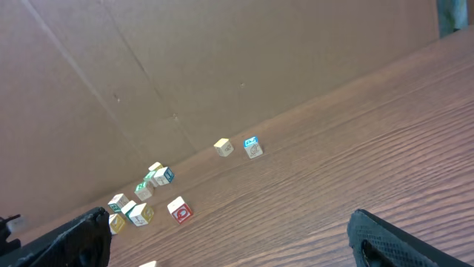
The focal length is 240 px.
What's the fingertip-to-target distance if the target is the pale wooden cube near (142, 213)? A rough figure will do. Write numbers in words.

four hundred thirty-three millimetres

